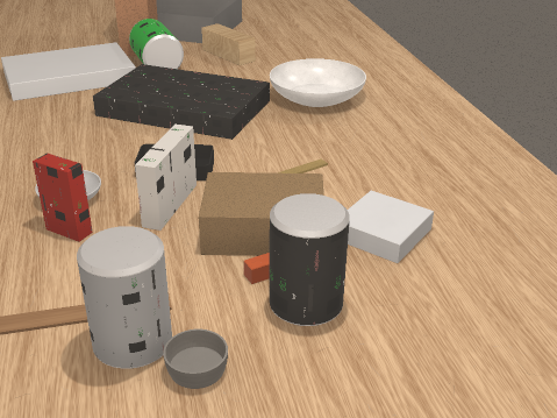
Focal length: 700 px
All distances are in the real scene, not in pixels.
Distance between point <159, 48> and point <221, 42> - 0.141 m
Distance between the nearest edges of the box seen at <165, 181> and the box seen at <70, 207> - 0.057 m
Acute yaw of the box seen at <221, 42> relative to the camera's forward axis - 42°
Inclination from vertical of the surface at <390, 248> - 1°
